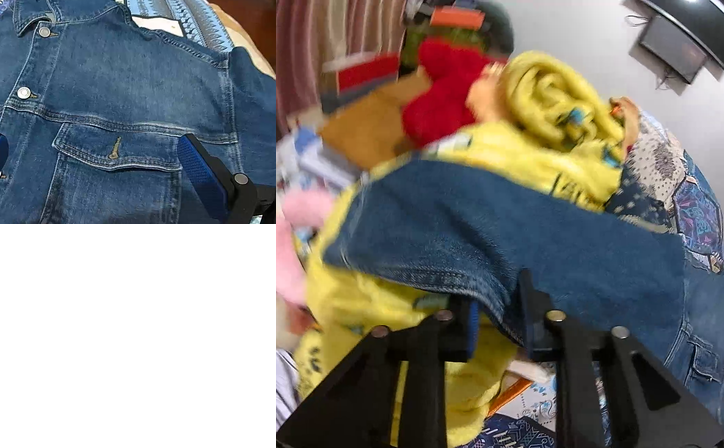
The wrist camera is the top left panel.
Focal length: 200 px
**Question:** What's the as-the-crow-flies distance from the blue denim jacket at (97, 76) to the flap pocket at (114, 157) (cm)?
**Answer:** Estimated: 10.4 cm.

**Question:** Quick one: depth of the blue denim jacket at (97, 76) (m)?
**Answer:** The camera is 0.238 m from the blue denim jacket at (97, 76).

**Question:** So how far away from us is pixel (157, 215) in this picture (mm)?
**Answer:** Pixel (157, 215) sits about 158 mm away.

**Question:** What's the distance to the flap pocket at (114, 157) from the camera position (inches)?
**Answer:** About 7.4 in.

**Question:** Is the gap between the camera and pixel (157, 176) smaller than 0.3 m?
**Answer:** yes

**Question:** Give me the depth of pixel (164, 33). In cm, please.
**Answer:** Estimated at 28.4 cm.

